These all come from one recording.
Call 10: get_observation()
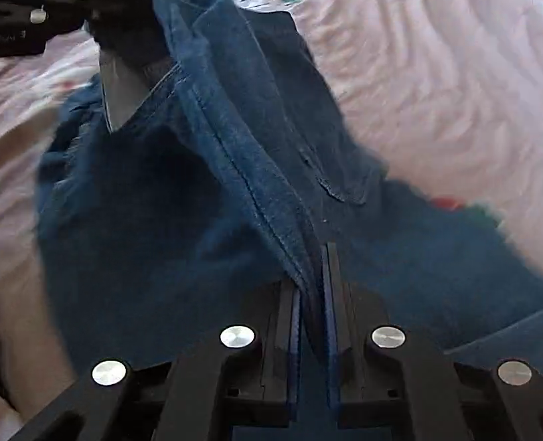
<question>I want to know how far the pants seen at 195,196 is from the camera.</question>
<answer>~0.209 metres</answer>
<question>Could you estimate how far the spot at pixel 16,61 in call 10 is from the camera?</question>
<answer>~0.289 metres</answer>
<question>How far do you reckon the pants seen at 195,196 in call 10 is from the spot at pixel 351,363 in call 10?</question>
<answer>~0.149 metres</answer>
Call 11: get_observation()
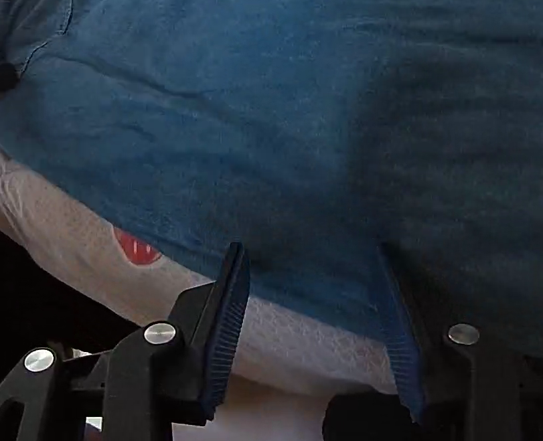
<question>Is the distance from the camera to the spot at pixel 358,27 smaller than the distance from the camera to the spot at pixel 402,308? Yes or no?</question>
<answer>no</answer>
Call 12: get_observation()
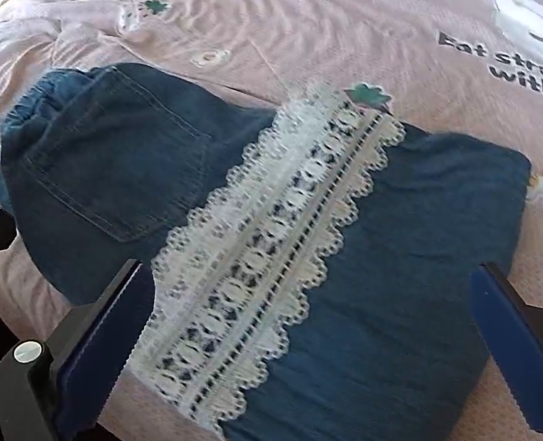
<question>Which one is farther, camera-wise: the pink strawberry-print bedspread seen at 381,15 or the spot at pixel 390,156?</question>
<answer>the pink strawberry-print bedspread seen at 381,15</answer>
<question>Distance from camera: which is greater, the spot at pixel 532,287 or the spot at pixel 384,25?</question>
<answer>the spot at pixel 384,25</answer>
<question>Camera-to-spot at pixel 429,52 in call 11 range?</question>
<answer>~0.106 metres</answer>
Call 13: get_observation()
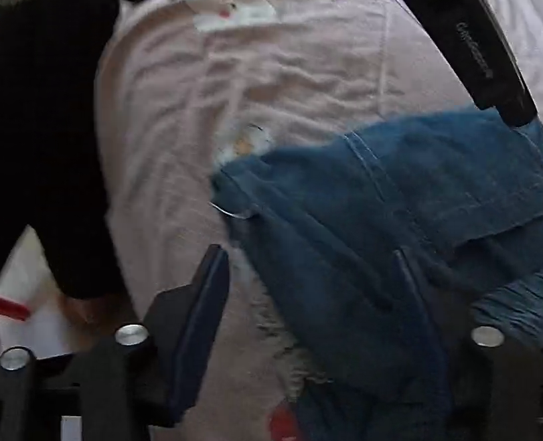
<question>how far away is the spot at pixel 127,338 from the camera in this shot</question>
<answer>~0.082 metres</answer>
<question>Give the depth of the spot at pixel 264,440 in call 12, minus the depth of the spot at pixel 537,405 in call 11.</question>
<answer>0.104 metres</answer>
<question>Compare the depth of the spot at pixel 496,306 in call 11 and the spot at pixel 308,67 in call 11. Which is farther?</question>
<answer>the spot at pixel 308,67 in call 11</answer>
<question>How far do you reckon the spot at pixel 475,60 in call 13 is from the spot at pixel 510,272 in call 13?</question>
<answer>~0.093 metres</answer>
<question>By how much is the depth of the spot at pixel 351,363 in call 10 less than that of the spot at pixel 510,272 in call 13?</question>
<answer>0.074 metres</answer>
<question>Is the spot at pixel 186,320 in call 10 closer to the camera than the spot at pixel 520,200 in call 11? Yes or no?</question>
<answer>no</answer>
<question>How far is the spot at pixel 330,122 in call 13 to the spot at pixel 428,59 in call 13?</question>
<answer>~0.118 metres</answer>
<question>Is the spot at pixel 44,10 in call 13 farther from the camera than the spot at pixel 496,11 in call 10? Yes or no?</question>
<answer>no</answer>
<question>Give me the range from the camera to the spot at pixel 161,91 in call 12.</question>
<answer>~0.283 metres</answer>
